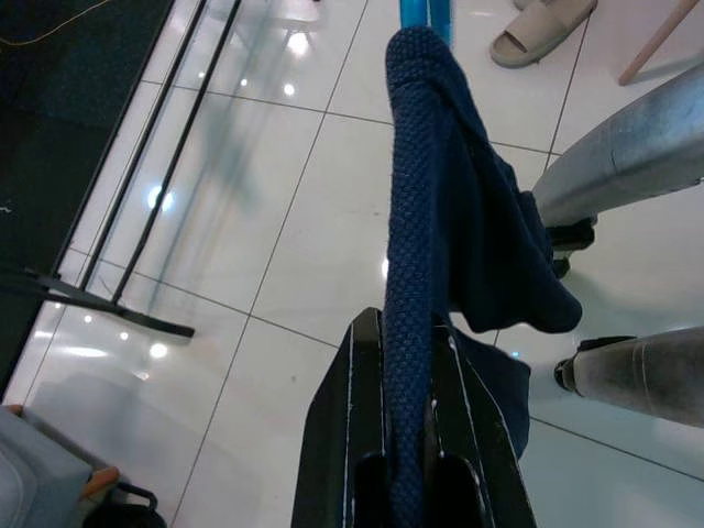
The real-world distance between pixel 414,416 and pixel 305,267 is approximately 93 cm.
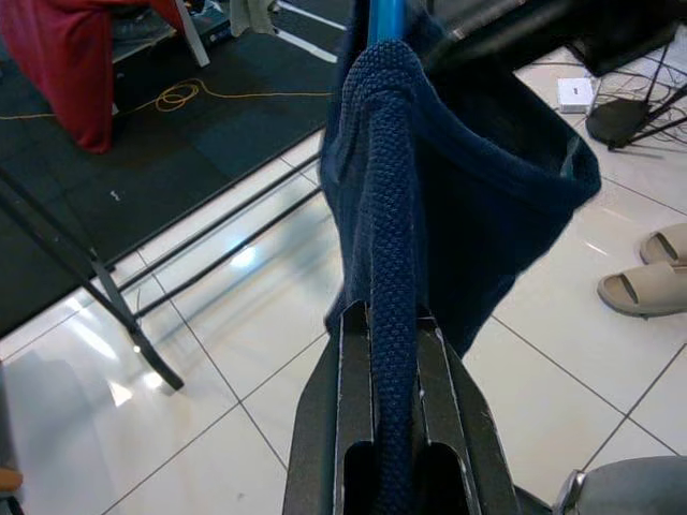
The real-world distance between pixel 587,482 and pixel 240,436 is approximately 61 cm.
